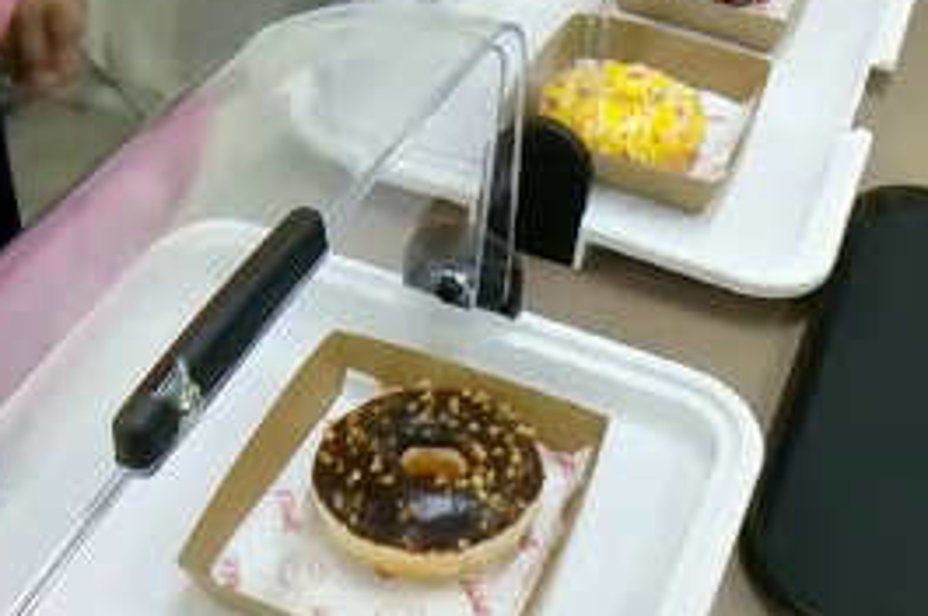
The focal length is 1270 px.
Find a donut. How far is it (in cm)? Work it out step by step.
Position in the image: (428, 470)
Opposite edges: (313, 481), (541, 481)
Apparent size = 541 − 313 = 228 px
Actual size ≈ 9.2 cm
Depth = focal length × actual size / apparent size = 1270 × 9.2 / 228 = 51.2 cm
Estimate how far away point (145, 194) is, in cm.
36.8
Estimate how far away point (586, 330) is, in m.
0.624
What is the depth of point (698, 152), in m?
0.709
